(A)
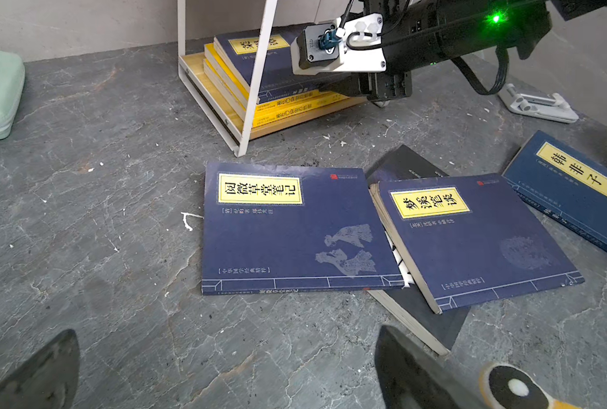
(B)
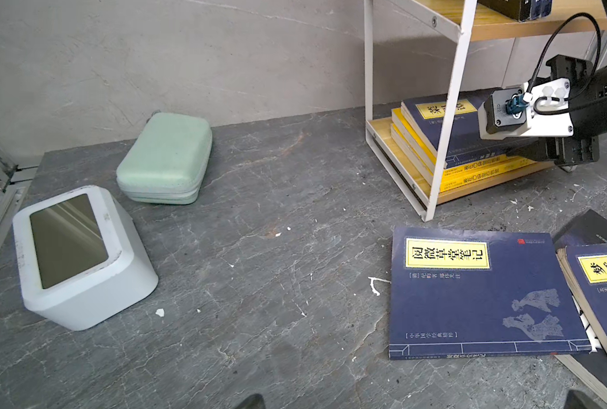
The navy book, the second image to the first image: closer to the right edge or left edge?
left edge

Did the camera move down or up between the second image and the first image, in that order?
down

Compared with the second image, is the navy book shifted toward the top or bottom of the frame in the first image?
top

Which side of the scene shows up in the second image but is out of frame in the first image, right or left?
left

